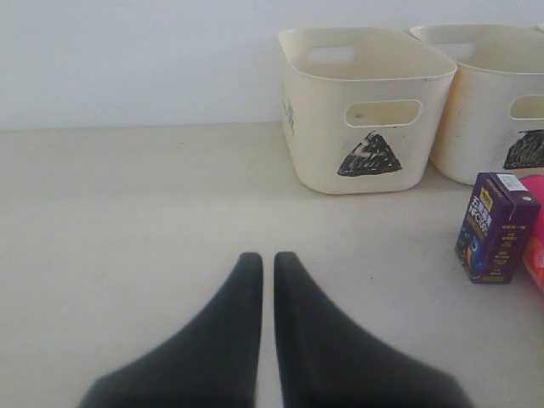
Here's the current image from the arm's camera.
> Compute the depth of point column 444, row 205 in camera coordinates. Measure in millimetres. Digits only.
486
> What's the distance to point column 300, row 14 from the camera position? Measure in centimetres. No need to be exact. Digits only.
62
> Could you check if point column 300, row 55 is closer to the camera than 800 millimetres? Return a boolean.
true
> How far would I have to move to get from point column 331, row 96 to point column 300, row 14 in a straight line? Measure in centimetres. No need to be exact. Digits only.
25
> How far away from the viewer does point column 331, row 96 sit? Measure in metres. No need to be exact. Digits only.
0.42
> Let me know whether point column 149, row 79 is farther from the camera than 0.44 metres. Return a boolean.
true
